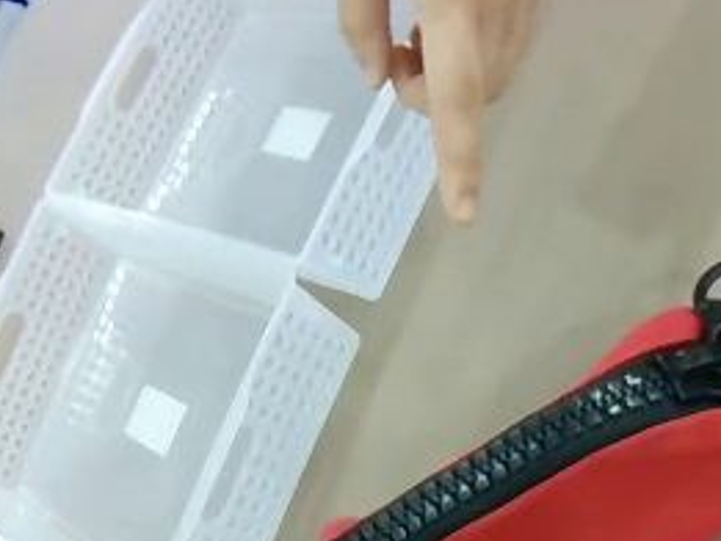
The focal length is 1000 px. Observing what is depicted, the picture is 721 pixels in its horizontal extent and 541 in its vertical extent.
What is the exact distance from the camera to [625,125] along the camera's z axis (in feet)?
1.68

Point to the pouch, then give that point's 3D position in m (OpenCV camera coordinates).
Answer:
(575, 484), at (0.076, 0.076, 0.346)

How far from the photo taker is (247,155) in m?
0.69

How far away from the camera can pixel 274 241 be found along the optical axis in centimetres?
63.7

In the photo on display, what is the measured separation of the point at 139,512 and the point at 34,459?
13.8 cm

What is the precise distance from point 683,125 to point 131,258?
1.339 ft

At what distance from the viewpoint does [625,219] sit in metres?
0.49

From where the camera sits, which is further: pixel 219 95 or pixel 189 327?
pixel 219 95

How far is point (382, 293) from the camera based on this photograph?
56.5 centimetres

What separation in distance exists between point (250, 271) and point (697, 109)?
254 millimetres

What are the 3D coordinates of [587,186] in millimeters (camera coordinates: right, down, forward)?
(116, -45, 511)

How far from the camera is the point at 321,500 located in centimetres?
53.0

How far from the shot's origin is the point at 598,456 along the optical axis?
13.30 inches

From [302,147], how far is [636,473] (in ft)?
1.23

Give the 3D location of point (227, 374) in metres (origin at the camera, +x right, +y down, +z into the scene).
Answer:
(-0.082, 0.062, 0.615)

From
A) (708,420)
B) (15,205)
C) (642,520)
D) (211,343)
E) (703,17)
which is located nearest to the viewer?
(708,420)

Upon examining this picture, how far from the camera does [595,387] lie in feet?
1.14

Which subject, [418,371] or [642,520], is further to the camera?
[418,371]
